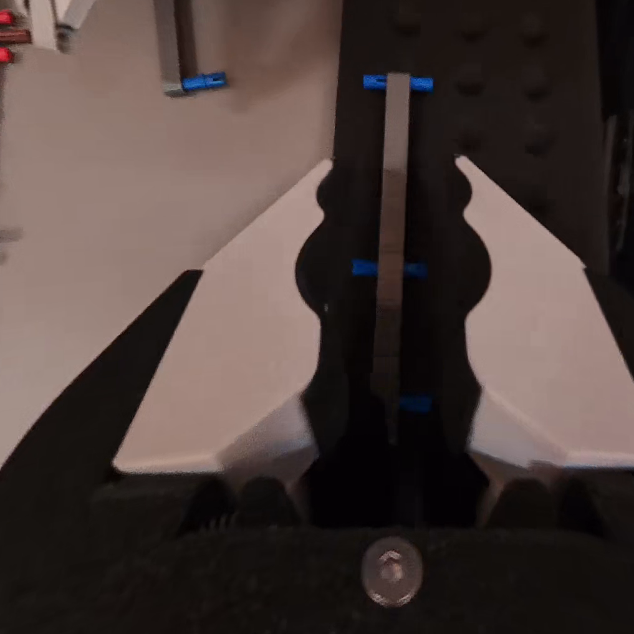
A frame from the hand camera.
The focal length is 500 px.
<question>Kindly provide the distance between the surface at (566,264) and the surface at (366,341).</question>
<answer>around 84 mm</answer>
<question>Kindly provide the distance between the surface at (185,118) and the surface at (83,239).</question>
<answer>around 58 mm</answer>
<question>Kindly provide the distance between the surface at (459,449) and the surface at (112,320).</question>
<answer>around 127 mm</answer>
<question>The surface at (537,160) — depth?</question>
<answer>around 157 mm</answer>
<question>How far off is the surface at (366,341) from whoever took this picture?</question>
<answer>around 166 mm</answer>
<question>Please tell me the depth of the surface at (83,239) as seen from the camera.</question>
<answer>around 198 mm</answer>
